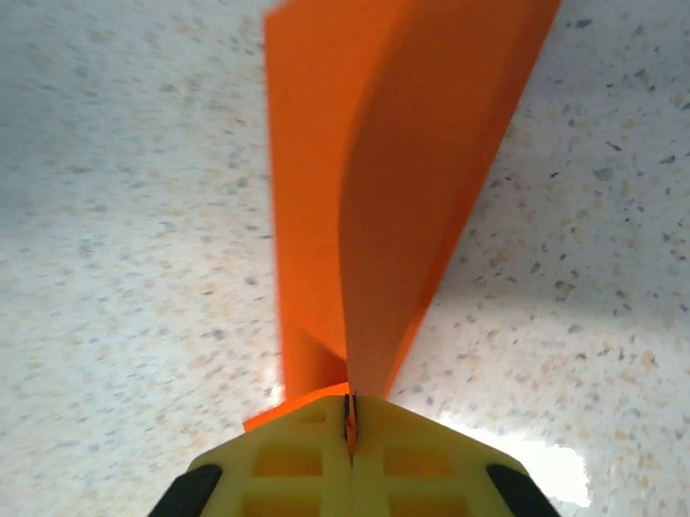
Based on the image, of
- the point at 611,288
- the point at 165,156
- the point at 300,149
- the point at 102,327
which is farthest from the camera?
the point at 102,327

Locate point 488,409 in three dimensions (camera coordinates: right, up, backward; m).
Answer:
(0.044, -0.046, -0.130)

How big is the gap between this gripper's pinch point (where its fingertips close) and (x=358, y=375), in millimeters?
45

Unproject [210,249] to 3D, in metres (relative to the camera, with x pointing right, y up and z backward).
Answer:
(-0.051, 0.005, -0.157)

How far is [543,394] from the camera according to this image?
4.90 inches

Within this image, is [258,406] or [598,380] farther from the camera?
[258,406]

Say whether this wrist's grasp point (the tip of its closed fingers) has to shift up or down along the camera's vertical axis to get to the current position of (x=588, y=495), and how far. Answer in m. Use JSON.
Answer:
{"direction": "down", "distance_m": 0.035}

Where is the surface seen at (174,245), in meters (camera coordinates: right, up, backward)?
(-0.067, 0.007, -0.163)

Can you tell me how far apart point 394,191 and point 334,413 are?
7.0 cm

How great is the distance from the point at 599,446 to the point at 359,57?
5.27 inches

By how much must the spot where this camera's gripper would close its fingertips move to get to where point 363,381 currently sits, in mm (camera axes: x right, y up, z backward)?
(4, -4, -45)

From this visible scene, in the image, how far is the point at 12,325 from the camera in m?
0.203

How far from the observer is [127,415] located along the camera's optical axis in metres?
0.185

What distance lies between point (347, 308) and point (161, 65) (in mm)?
112

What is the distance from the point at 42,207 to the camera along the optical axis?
0.185 m

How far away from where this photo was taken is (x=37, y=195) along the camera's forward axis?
0.607 ft

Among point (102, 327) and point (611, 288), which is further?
point (102, 327)

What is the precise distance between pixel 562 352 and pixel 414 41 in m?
0.098

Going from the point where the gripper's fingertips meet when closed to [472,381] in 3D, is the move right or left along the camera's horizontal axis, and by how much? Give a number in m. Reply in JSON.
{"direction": "right", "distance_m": 0.038}

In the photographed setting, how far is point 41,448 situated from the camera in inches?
8.22

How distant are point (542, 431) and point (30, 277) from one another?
0.725 ft

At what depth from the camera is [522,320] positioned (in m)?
0.123

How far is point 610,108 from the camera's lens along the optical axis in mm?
109

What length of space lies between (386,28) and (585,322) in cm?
10.1

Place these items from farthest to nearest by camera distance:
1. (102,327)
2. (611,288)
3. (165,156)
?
(102,327), (165,156), (611,288)

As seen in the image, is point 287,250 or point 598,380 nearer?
point 598,380

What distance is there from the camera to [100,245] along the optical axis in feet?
0.578
